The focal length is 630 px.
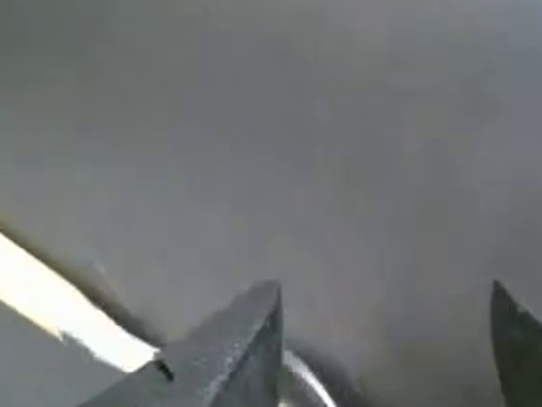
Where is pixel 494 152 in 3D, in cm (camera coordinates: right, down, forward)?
(5.8, -1.3, 15.7)

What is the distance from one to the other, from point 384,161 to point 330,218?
21 millimetres

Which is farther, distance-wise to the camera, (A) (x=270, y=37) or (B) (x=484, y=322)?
(A) (x=270, y=37)

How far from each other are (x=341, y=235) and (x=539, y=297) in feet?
0.262

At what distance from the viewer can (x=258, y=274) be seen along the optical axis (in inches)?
6.93

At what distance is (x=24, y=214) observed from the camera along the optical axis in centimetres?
21.7

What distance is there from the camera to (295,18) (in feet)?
0.635

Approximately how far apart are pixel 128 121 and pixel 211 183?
40mm

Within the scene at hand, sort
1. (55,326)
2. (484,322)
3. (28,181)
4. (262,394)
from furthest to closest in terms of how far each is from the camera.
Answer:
(28,181), (55,326), (484,322), (262,394)

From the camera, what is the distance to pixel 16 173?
223 mm

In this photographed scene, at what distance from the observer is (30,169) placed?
0.221m

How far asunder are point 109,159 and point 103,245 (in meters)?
0.028

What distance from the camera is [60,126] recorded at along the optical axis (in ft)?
0.724

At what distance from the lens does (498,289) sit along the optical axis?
3.99 inches

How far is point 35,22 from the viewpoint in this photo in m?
0.240

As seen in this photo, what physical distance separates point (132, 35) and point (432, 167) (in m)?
0.116

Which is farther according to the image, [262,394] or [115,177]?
[115,177]

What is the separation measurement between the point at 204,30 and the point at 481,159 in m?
0.101

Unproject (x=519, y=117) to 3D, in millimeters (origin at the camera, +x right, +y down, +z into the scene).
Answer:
(65, -22, 157)

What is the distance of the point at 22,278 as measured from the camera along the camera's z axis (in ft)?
0.684

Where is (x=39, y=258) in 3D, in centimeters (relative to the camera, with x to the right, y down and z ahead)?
(-7.3, 1.8, 20.9)

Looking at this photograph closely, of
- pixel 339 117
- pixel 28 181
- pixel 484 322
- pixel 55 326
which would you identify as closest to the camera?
pixel 484 322

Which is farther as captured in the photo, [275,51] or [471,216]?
[275,51]
